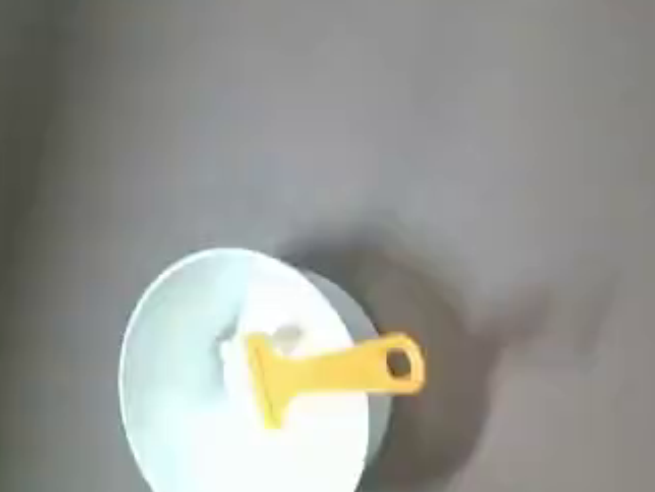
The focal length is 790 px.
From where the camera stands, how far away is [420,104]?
311mm

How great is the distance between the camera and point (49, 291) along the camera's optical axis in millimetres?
420

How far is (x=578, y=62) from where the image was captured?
0.914 feet

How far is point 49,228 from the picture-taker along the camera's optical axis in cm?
41.8

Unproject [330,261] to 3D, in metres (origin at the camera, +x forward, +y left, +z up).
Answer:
(0.334, -0.002, -0.007)

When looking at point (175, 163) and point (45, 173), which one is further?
point (45, 173)

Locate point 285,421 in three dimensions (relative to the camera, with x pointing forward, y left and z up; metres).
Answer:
(0.327, 0.017, -0.073)

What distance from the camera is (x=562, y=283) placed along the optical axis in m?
0.285

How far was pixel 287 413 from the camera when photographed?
32.5 cm

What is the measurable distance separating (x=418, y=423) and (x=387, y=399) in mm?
18

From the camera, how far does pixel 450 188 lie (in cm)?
30.6

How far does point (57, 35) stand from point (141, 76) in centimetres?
6.1

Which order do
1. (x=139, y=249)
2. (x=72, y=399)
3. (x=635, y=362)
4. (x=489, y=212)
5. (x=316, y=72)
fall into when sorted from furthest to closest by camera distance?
(x=72, y=399), (x=139, y=249), (x=316, y=72), (x=489, y=212), (x=635, y=362)

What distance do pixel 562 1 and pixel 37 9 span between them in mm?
272

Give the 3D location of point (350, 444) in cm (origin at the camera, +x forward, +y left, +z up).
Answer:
(29.2, -0.9, -7.4)

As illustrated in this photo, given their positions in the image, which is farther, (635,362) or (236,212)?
(236,212)

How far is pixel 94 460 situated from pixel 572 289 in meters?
0.261

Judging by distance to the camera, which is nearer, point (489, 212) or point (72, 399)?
point (489, 212)

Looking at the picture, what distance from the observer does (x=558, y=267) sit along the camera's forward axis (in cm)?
28.6

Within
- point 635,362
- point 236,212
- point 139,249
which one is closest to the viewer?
point 635,362

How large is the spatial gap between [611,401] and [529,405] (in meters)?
0.031

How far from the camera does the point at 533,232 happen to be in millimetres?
290

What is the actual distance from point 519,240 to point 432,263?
0.037 meters
